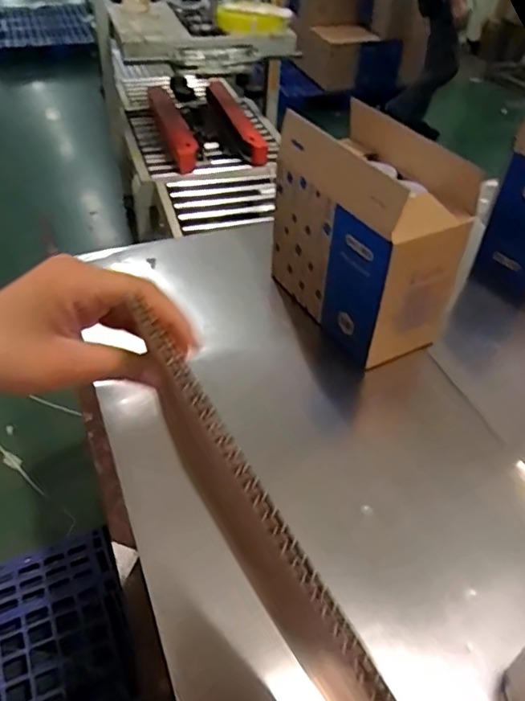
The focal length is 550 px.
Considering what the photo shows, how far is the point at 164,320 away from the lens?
30.0 cm

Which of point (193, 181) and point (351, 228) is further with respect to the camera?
point (193, 181)

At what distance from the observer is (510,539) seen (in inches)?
38.62

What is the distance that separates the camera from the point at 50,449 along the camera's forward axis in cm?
204.9

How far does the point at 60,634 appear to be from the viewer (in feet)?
4.669

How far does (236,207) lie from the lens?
237.1 cm

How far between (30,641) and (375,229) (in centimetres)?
131.5

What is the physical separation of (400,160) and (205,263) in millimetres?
615

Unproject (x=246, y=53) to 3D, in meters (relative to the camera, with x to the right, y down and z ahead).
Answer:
(-0.069, -1.235, 2.311)

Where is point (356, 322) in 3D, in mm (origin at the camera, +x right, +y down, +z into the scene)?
(202, -60, 1197)

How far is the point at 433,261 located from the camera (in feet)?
3.637

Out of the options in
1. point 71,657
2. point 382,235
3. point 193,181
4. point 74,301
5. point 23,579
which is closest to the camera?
point 74,301

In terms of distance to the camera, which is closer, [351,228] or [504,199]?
[351,228]

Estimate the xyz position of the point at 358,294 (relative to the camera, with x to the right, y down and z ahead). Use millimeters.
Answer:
(201, -117, 1161)

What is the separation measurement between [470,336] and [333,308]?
596mm

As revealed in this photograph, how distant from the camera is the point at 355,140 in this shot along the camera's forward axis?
1.328 m

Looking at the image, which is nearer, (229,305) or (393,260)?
(393,260)

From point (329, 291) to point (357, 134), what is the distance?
1.278 feet

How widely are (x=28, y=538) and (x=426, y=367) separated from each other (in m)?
1.499

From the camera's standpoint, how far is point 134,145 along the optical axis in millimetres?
2749

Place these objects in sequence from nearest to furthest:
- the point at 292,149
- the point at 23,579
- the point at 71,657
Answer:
the point at 292,149 < the point at 71,657 < the point at 23,579

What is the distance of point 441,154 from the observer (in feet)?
3.839

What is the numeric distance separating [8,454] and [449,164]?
1744mm
